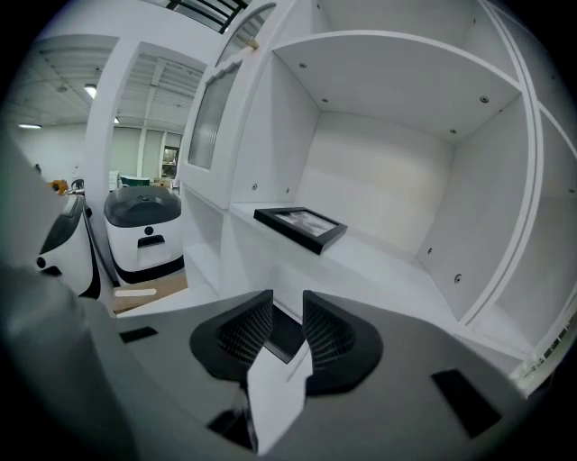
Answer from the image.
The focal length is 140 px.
Is the spot at pixel (x=207, y=309) in front of the spot at pixel (x=171, y=289), as seen from the camera? yep
Tell me the distance from the viewpoint to the spot at pixel (x=219, y=206). Measure in centimetres. Roughly is fine. Reply in plain English. Close to 23 cm.
Is the spot at pixel (x=263, y=111) or is the spot at pixel (x=352, y=117) the farther one from the camera? Reply in plain English. The more distant is the spot at pixel (x=352, y=117).
Where along the depth axis is the spot at pixel (x=257, y=196), counting from the camera? Measure in centimetres. Roughly is fine. Reply in plain English. That's 28 cm.
What depth does the camera see the spot at pixel (x=345, y=222) at? Measure in centimetres. Roughly is fine. Reply in plain English. Depth: 35 cm.
